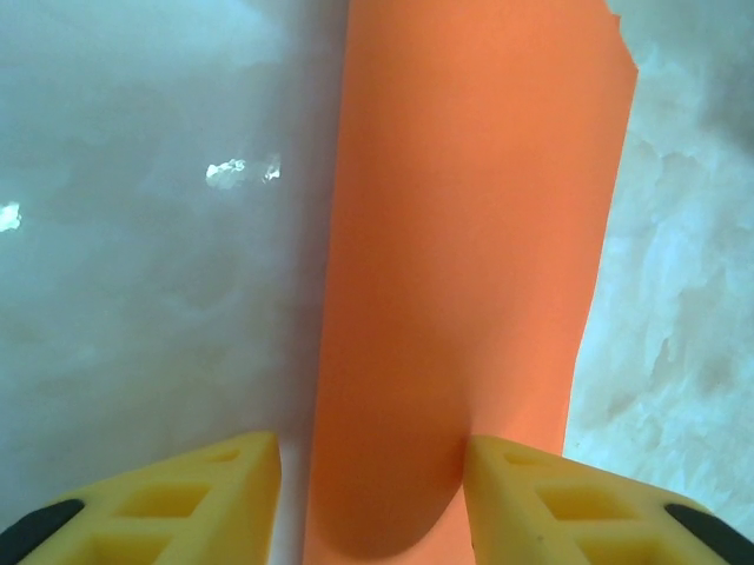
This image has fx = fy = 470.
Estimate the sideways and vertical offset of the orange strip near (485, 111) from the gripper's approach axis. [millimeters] 24mm to the right, 62mm up.
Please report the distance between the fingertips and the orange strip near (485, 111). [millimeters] About 77mm.
